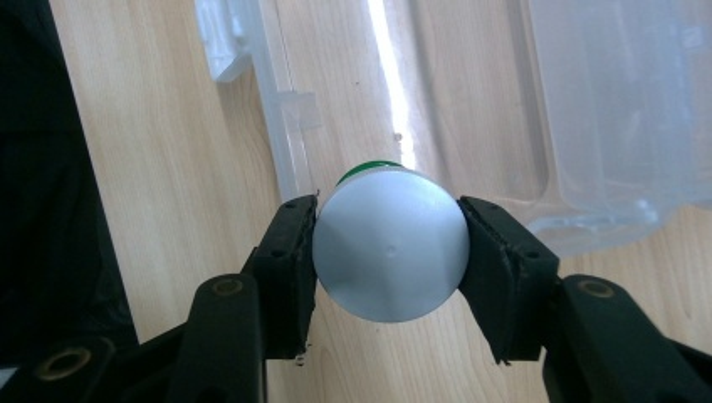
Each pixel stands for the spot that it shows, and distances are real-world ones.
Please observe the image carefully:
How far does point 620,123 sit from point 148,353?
33.4 cm

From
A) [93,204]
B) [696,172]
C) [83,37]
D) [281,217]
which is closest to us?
[281,217]

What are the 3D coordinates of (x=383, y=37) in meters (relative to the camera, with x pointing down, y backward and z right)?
(-0.119, -0.266, 0.021)

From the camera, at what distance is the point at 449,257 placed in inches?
3.56

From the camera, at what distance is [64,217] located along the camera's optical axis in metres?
0.314

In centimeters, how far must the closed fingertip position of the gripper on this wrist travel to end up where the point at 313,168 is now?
16.4

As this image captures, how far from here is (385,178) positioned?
89 mm

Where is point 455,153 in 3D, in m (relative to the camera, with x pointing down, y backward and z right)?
(-0.036, -0.273, 0.075)

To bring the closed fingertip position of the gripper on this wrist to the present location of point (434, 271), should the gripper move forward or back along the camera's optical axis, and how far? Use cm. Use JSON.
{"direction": "back", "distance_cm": 2.2}

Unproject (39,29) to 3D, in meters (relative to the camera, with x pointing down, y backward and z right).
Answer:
(-0.139, -0.295, -0.256)

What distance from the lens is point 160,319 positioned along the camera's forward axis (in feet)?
0.885

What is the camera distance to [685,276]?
0.288 metres

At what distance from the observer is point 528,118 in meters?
0.275

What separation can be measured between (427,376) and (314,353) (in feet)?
0.292

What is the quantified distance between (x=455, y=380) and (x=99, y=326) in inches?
14.94

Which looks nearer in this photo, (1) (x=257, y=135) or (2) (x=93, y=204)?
(1) (x=257, y=135)

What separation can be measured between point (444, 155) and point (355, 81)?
0.280ft

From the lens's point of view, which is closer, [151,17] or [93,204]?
[151,17]

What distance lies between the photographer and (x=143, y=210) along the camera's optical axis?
10.42 inches

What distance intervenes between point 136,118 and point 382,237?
0.811ft

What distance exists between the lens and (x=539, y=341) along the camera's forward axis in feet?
0.246

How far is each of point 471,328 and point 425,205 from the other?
0.228 metres

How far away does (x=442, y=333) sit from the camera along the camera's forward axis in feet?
0.921

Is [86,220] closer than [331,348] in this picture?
No

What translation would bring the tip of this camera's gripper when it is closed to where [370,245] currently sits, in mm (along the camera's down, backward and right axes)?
(4, 23, -5)

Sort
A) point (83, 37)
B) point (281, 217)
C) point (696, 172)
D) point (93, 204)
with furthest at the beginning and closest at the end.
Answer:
1. point (93, 204)
2. point (696, 172)
3. point (83, 37)
4. point (281, 217)

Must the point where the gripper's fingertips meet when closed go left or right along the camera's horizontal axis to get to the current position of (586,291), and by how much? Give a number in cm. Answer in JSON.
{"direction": "right", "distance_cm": 3.4}
